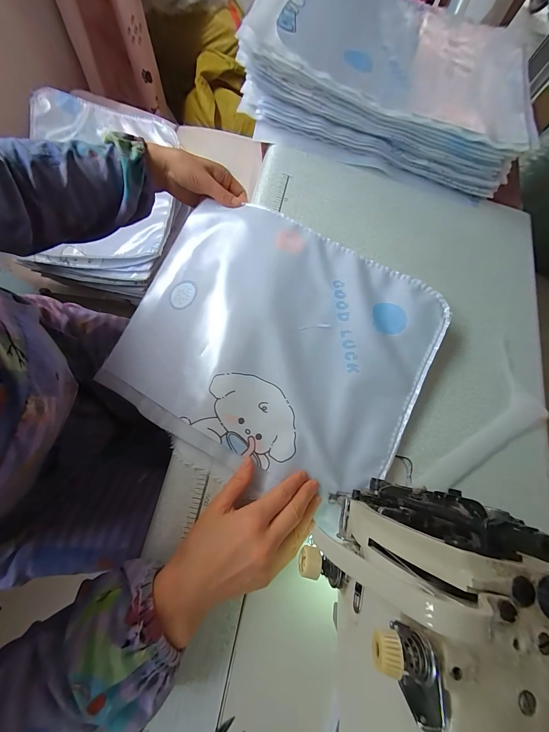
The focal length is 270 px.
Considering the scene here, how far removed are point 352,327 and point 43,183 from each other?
438 mm

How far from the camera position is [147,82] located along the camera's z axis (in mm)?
1097

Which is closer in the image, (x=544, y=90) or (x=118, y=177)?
(x=118, y=177)

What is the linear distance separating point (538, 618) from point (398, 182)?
1.939 ft

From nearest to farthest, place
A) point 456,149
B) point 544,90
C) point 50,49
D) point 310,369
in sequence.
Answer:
point 310,369 < point 456,149 < point 50,49 < point 544,90

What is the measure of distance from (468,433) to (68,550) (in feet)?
1.931

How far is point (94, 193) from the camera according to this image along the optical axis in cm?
38.0

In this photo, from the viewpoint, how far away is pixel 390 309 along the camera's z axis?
1.278ft

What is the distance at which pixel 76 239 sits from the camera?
1.385 feet

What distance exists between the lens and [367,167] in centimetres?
48.9

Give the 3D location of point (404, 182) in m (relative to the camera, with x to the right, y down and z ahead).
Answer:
(0.239, -0.338, 0.501)

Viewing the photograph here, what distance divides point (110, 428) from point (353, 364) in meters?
0.428

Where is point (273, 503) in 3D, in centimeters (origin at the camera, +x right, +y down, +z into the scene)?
(-0.1, 14.0, 27.7)

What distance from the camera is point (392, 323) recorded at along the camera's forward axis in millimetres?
383

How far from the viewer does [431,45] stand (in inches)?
19.86

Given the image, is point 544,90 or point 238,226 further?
point 544,90

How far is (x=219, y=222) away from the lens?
41.5 cm

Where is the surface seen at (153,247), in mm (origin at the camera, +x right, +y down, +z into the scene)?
(-280, -274, 631)

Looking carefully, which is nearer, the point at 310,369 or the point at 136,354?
the point at 310,369

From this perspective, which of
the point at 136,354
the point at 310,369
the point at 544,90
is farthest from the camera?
the point at 544,90

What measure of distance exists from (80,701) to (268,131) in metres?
0.717

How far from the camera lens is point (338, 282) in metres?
0.397

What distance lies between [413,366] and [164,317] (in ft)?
1.177
